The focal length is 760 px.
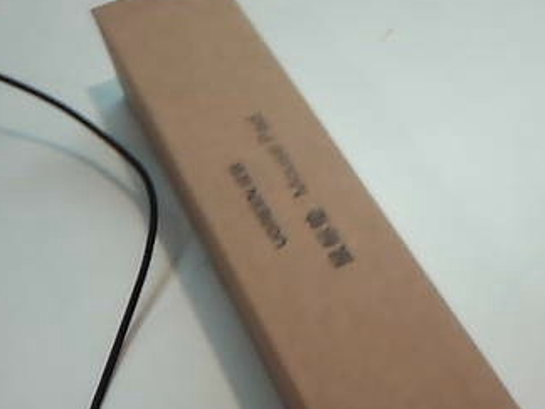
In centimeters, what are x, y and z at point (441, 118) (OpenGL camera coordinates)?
(9.2, 4.7, -40.9)

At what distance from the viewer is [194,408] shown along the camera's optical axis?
0.333 metres

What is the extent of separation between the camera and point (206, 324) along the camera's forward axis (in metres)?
0.354

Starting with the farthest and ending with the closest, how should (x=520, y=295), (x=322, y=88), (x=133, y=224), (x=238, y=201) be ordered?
1. (x=322, y=88)
2. (x=133, y=224)
3. (x=520, y=295)
4. (x=238, y=201)

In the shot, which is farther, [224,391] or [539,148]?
[539,148]

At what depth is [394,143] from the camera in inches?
15.83

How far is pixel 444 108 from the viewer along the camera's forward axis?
0.413m

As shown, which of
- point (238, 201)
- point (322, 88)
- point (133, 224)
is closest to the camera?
point (238, 201)

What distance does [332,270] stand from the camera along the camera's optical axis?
290mm

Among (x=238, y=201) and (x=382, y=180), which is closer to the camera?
(x=238, y=201)

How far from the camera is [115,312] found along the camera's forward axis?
0.360 m

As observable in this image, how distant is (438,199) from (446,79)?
0.267 feet

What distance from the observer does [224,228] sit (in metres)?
0.304

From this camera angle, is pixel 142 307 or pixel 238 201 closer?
pixel 238 201

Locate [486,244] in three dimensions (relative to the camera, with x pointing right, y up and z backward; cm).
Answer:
(10.4, -2.0, -36.5)

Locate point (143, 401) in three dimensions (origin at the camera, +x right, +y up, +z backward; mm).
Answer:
(-55, -85, -336)

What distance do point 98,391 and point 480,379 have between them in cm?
16.7

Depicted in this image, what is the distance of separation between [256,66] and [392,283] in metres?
0.125

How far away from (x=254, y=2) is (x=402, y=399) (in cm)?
28.7

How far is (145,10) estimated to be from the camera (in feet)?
1.228

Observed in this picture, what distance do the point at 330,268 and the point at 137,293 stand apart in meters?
0.109

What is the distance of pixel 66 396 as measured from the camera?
0.340 m
